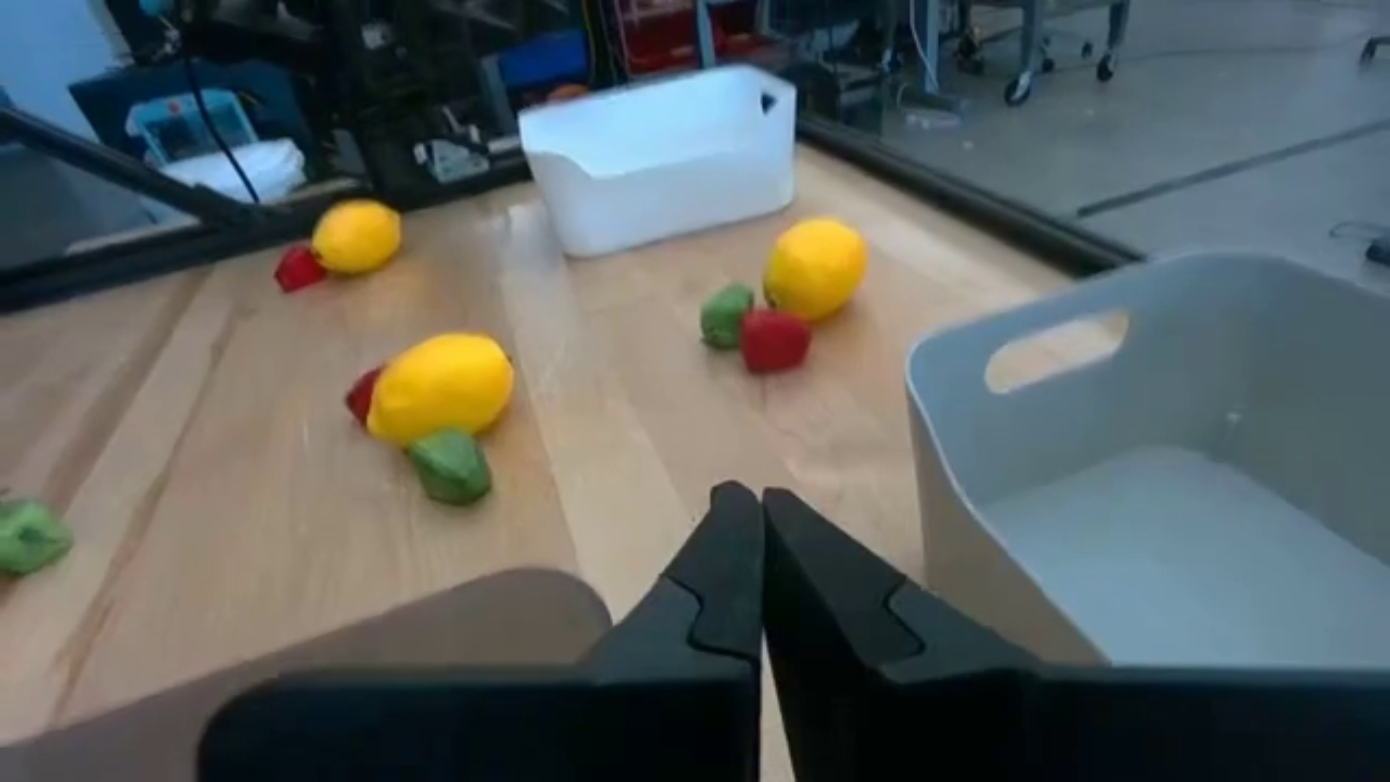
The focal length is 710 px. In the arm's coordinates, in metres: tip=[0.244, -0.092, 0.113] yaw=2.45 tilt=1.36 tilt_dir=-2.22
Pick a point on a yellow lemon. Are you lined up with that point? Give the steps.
Yellow lemon: pixel (441, 389)
Where the gripper would land, going straight down: below the picture
Gap right in the picture ~ -0.145 m
Gap up in the picture ~ 0.193 m
Picture right, in the arm's axes = (cos(yaw), sin(yaw)) = (cos(2.45), sin(2.45)) = (-0.770, 0.638)
Picture up, in the arm's axes = (-sin(yaw), cos(yaw)) = (-0.638, -0.770)
Move = gap right * picture right + gap up * picture up = -0.145 * (-0.770, 0.638) + 0.193 * (-0.638, -0.770) = (-0.011, -0.241) m
Target = tip + move = (0.244, -0.092) + (-0.011, -0.241) = (0.233, -0.333) m
Distance to move = sqrt((-0.011)**2 + (-0.241)**2) = 0.241 m
Lined up (within 0.02 m)? 0.241 >= 0.02, so no
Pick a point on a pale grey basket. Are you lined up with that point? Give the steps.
Pale grey basket: pixel (1156, 489)
Where the gripper would land, going straight down: below the picture
Gap right in the picture ~ 0.136 m
Gap up in the picture ~ 0.113 m
Picture right, in the arm's axes = (cos(yaw), sin(yaw)) = (cos(2.45), sin(2.45)) = (-0.770, 0.638)
Picture up, in the arm's axes = (-sin(yaw), cos(yaw)) = (-0.638, -0.770)
Move = gap right * picture right + gap up * picture up = 0.136 * (-0.770, 0.638) + 0.113 * (-0.638, -0.770) = (-0.177, 0.000) m
Target = tip + move = (0.244, -0.092) + (-0.177, 0.000) = (0.067, -0.092) m
Distance to move = sqrt((-0.177)**2 + 0.000**2) = 0.177 m
Lined up (within 0.02 m)? 0.177 >= 0.02, so no
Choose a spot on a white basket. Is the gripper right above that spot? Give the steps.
White basket: pixel (643, 170)
Where the gripper would land, going straight down: below the picture
Gap right in the picture ~ -0.060 m
Gap up in the picture ~ 0.402 m
Picture right, in the arm's axes = (cos(yaw), sin(yaw)) = (cos(2.45), sin(2.45)) = (-0.770, 0.638)
Picture up, in the arm's axes = (-sin(yaw), cos(yaw)) = (-0.638, -0.770)
Move = gap right * picture right + gap up * picture up = -0.060 * (-0.770, 0.638) + 0.402 * (-0.638, -0.770) = (-0.210, -0.348) m
Target = tip + move = (0.244, -0.092) + (-0.210, -0.348) = (0.034, -0.440) m
Distance to move = sqrt((-0.210)**2 + (-0.348)**2) = 0.406 m
Lined up (within 0.02 m)? 0.406 >= 0.02, so no
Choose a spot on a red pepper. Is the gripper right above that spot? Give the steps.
Red pepper: pixel (774, 335)
Where the gripper would land, going straight down: below the picture
Gap right in the picture ~ 0.009 m
Gap up in the picture ~ 0.226 m
Picture right, in the arm's axes = (cos(yaw), sin(yaw)) = (cos(2.45), sin(2.45)) = (-0.770, 0.638)
Picture up, in the arm's axes = (-sin(yaw), cos(yaw)) = (-0.638, -0.770)
Move = gap right * picture right + gap up * picture up = 0.009 * (-0.770, 0.638) + 0.226 * (-0.638, -0.770) = (-0.151, -0.168) m
Target = tip + move = (0.244, -0.092) + (-0.151, -0.168) = (0.093, -0.260) m
Distance to move = sqrt((-0.151)**2 + (-0.168)**2) = 0.226 m
Lined up (within 0.02 m)? 0.226 >= 0.02, so no
